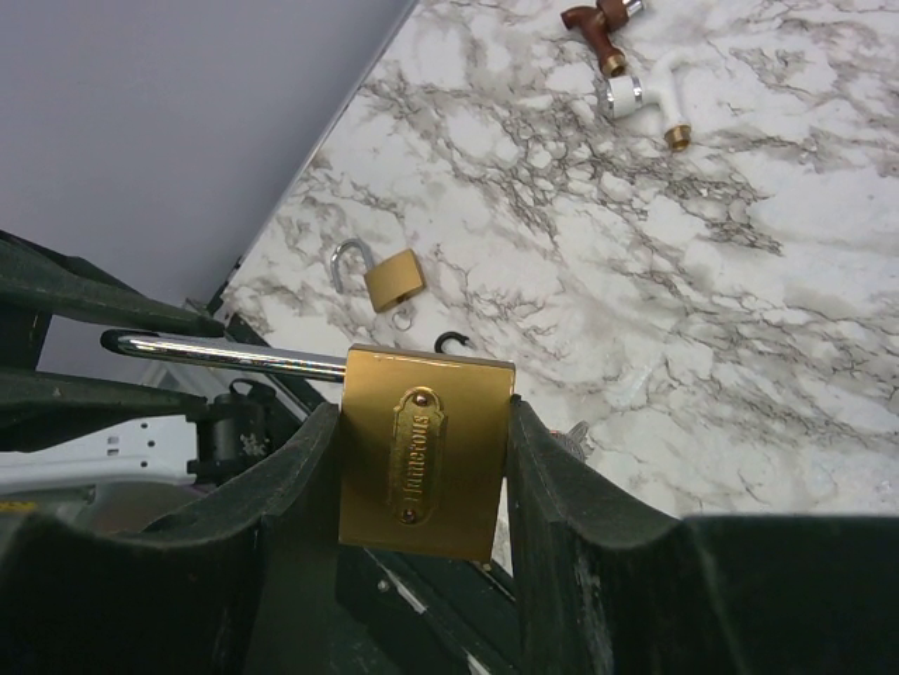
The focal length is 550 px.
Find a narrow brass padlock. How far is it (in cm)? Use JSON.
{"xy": [423, 415], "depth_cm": 14.5}
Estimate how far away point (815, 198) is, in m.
0.478
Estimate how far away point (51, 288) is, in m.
0.154
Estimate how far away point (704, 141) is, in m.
0.529
